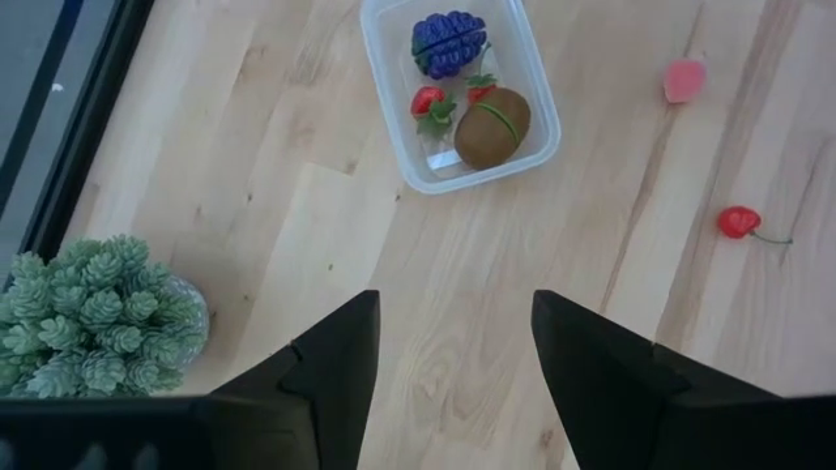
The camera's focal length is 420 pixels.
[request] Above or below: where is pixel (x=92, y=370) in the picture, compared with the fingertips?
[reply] Pixel (x=92, y=370) appears below the fingertips in the picture.
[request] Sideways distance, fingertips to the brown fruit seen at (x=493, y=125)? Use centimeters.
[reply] Best guess: 4.3cm right.
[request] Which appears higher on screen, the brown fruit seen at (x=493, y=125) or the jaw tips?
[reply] The brown fruit seen at (x=493, y=125) is higher in the shot.
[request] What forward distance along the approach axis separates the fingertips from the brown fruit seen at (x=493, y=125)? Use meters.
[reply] Still 0.229m.
